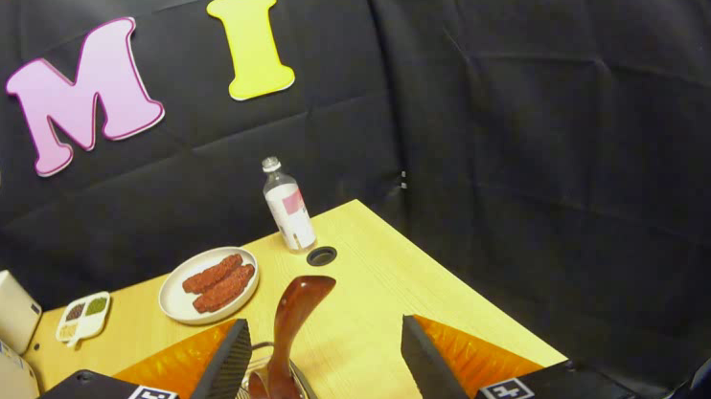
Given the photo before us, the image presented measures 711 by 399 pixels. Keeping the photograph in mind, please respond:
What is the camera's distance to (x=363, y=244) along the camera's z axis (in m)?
0.531

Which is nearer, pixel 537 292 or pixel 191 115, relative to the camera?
pixel 191 115

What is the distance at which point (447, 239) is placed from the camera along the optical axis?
3.097 feet

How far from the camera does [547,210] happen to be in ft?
2.112

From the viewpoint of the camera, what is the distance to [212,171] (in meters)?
0.652

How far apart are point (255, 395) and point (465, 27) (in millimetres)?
825

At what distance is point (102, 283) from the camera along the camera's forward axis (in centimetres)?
55.9

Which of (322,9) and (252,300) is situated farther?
(322,9)

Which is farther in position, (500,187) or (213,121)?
(500,187)

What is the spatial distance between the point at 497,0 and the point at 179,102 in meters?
0.757

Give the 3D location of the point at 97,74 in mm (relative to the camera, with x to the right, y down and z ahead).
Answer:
(-548, -307, 433)

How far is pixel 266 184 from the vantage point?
50.8cm

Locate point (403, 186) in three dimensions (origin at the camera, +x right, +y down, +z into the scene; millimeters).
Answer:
(157, -48, 985)

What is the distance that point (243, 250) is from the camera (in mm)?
537

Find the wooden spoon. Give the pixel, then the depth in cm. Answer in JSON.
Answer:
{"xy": [286, 344], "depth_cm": 19.6}

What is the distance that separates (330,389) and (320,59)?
0.779 m

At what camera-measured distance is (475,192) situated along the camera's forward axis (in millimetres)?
792

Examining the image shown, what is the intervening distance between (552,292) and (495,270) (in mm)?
200
